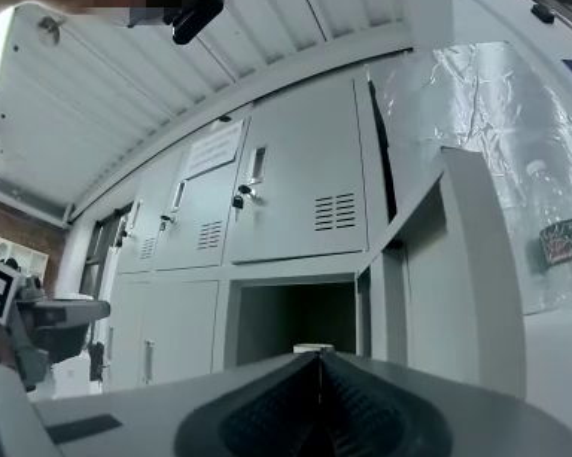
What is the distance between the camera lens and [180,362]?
0.419 metres

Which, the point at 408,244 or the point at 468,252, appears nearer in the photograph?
the point at 468,252

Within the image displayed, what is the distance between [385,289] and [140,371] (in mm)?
646

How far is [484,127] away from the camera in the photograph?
314 millimetres

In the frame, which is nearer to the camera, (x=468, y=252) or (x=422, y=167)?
(x=468, y=252)

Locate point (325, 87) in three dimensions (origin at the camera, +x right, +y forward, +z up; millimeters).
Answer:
(87, 498, 351)

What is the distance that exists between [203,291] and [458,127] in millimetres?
616

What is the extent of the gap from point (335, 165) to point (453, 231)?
345mm

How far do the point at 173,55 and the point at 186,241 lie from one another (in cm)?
162.6

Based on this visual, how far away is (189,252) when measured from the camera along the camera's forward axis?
1.707 ft

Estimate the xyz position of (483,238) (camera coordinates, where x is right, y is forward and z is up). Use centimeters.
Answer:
(6.7, 5.9, -0.3)

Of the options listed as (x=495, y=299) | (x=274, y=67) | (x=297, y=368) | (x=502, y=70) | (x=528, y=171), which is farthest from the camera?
(x=274, y=67)

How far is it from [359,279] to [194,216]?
0.439 metres

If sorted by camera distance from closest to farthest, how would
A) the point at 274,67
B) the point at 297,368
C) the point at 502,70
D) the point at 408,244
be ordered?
the point at 297,368
the point at 408,244
the point at 502,70
the point at 274,67

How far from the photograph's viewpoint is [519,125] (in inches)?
10.78

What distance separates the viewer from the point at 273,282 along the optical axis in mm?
389

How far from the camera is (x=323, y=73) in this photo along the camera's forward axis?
1.293 meters

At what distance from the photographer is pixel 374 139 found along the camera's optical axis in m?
0.373

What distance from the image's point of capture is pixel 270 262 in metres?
0.391

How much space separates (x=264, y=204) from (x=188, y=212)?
10.14 inches

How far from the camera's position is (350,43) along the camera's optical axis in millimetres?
1119

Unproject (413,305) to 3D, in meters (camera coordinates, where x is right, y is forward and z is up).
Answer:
(0.091, 0.141, -0.057)

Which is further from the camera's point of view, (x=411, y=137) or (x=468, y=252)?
(x=411, y=137)
